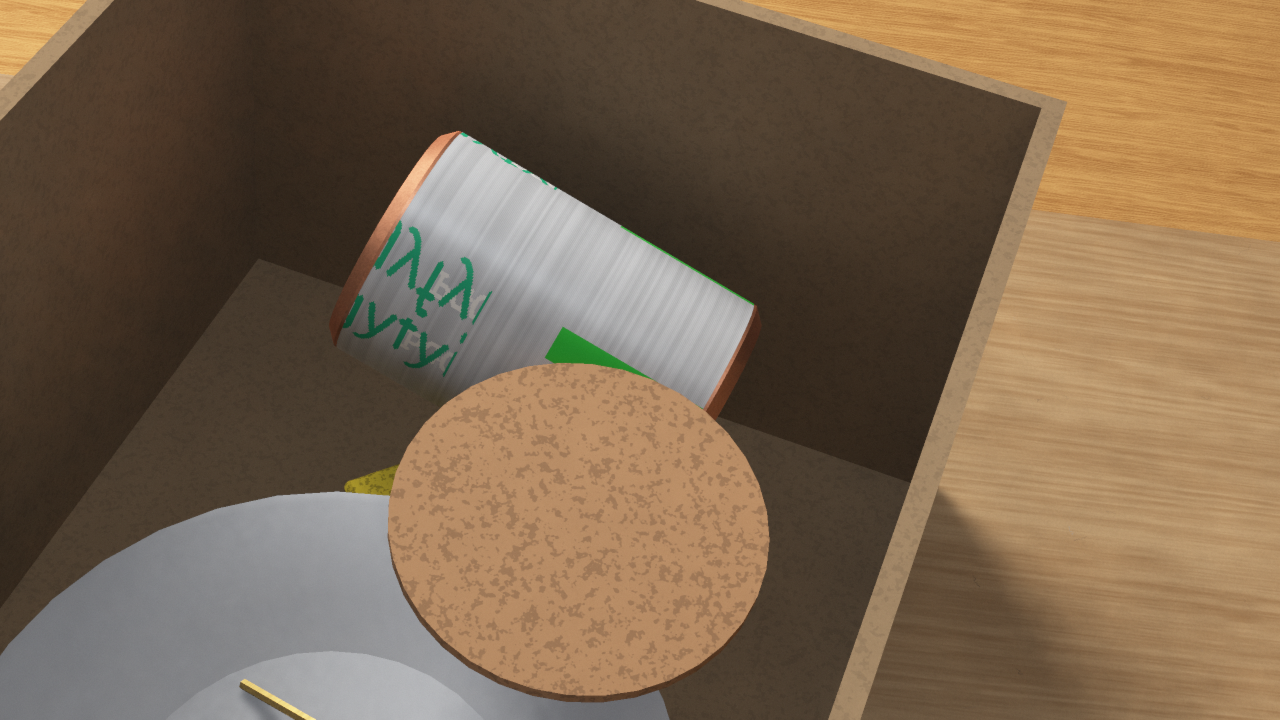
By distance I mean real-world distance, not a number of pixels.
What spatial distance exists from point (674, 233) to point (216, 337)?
16.9cm

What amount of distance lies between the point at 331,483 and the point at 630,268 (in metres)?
0.145

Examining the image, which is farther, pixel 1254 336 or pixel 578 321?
pixel 1254 336

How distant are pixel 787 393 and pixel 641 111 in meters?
0.118

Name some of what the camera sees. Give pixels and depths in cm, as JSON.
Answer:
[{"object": "can", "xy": [528, 288], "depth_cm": 56.6}]

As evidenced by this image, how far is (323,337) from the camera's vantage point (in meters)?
0.705

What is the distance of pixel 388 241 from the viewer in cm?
56.3

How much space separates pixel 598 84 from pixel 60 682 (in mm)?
236

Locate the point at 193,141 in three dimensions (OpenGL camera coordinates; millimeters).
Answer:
(-141, 69, -637)

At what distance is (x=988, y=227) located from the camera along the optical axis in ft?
1.982

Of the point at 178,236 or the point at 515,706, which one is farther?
the point at 178,236

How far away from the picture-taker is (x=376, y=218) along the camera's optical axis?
692 mm

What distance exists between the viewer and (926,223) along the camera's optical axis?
2.005 ft

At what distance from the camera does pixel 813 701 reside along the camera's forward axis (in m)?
0.624

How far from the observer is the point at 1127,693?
64.4cm

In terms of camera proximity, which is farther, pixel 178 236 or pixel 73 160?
pixel 178 236

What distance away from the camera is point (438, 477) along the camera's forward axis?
53.6 cm

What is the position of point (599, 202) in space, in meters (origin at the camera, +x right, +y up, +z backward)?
(-0.013, 0.051, -0.651)
